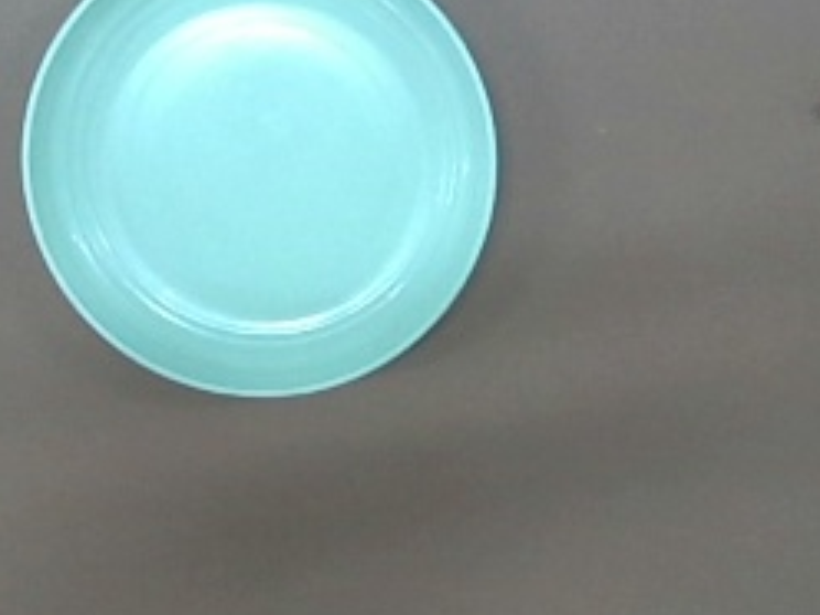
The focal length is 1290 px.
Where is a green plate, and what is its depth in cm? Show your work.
Position in the image: (262, 160)
Opposite edges: (24, 162), (494, 162)
Size in pixels = 494 - 24 = 470 px
True size ≈ 19.5 cm
Distance = focal length * true size / size in pixels = 1290 * 19.5 / 470 = 53.5 cm
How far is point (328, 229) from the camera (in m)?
0.558
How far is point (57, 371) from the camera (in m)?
0.574
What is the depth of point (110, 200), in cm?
55.1
